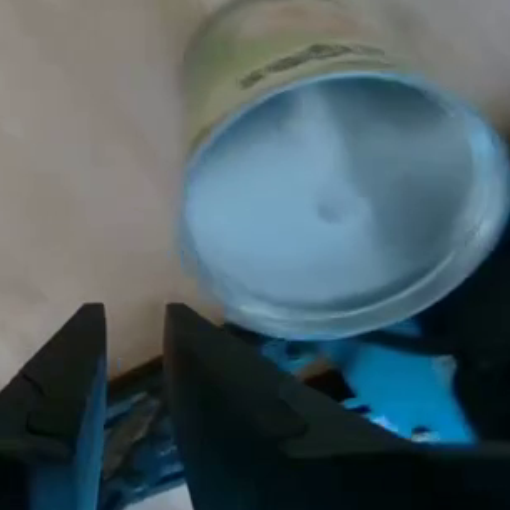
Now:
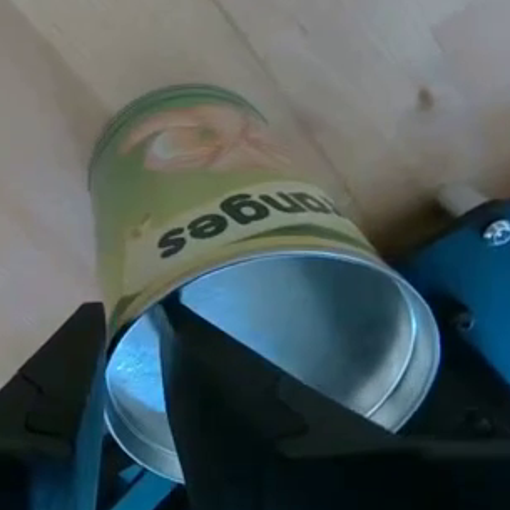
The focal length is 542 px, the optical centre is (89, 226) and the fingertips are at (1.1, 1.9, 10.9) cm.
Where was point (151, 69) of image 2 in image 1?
out of view
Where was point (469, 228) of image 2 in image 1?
out of view
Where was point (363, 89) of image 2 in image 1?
out of view
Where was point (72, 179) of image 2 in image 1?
[165, 81]
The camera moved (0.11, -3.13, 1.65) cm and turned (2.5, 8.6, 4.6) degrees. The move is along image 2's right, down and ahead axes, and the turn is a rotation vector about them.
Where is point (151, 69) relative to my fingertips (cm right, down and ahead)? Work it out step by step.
In image 1: out of view, so can't triangulate
Depth by eye ≈ 17.2 cm
Right of the camera = (x − centre x) × depth / focal length = (151 − 89) × 17.2 / 542 = 2.0 cm
Down from the camera = (y − centre y) × depth / focal length = (69 − 226) × 17.2 / 542 = -5.0 cm
Offset = (right, down, depth) − fingertips = (2.0, -5.0, 17.2) − (1.1, 1.9, 10.9) = (0.9, -6.9, 6.3) cm
If I closed now, would that point be between the fingertips? no
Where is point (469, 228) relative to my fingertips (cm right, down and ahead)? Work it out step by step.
In image 1: out of view, so can't triangulate
Depth by eye ≈ 17.9 cm
Right of the camera ≈ 12.7 cm
Down from the camera ≈ 0.1 cm
Offset = (right, down, depth) − fingertips = (12.7, 0.1, 17.9) − (1.1, 1.9, 10.9) = (11.6, -1.8, 7.0) cm
If I closed now, would that point be between the fingertips? no
